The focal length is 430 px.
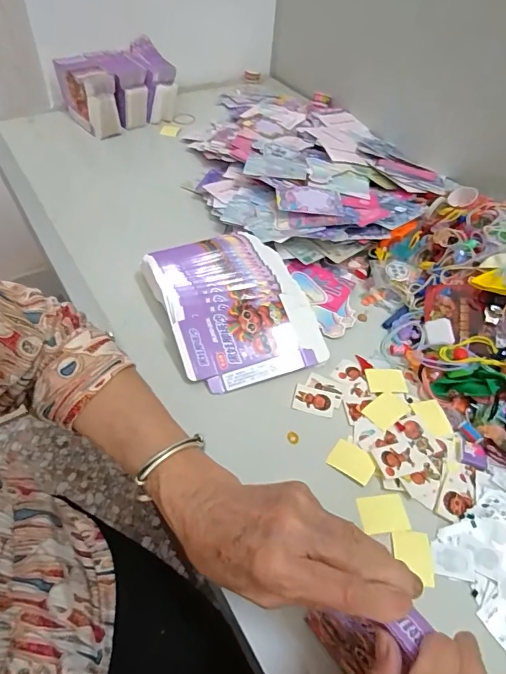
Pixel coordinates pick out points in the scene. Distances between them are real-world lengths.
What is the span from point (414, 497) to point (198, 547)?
0.686ft

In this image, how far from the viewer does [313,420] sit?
420 millimetres

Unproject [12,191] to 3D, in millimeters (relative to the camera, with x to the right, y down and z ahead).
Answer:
(-355, -216, 643)

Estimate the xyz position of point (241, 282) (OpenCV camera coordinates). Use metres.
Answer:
(-0.012, -0.060, 0.478)

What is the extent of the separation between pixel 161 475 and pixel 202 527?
4.8cm

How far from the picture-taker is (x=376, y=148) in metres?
0.761

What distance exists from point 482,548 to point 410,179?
50.7 cm

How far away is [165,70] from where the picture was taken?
77.7 centimetres

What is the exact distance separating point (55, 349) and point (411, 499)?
31.7cm

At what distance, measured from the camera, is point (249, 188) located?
64.1 cm

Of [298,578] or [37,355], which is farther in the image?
[37,355]

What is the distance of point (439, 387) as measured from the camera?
447 mm

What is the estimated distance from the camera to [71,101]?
0.758 metres

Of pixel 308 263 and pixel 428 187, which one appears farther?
pixel 428 187

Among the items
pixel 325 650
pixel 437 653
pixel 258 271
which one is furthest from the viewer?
pixel 258 271

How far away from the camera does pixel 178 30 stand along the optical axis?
3.377 feet

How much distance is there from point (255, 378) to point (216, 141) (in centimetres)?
47.9

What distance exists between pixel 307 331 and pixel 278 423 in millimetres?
106

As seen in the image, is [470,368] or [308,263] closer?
[470,368]

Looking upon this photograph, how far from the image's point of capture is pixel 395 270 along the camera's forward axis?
53.8cm

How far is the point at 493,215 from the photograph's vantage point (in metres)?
0.556

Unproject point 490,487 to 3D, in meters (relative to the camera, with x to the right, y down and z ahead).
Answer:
(0.208, 0.132, 0.381)

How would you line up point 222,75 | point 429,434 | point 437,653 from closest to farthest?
point 437,653 → point 429,434 → point 222,75
